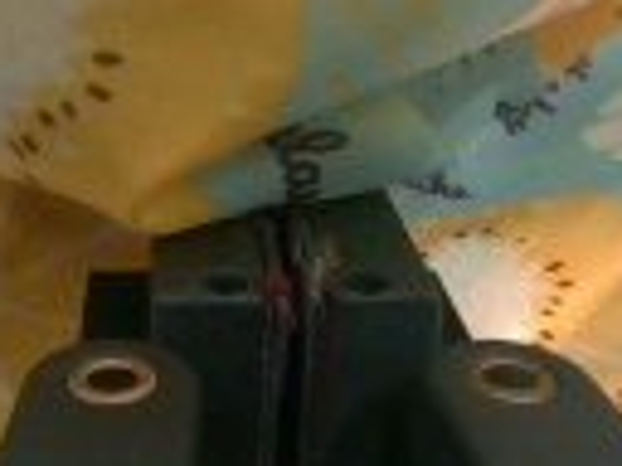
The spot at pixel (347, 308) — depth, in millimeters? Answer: In this image, the depth of the spot at pixel (347, 308) is roughly 78 mm.
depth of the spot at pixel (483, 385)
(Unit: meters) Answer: The spot at pixel (483, 385) is at a depth of 0.074 m.
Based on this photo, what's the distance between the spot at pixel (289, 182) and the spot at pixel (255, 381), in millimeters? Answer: In the real scene, the spot at pixel (289, 182) and the spot at pixel (255, 381) are separated by 19 mm, point to point.
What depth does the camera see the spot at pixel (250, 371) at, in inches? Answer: The spot at pixel (250, 371) has a depth from the camera of 3.1 in.
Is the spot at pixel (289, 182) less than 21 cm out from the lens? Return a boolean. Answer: true
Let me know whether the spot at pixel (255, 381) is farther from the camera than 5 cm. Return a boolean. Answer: true
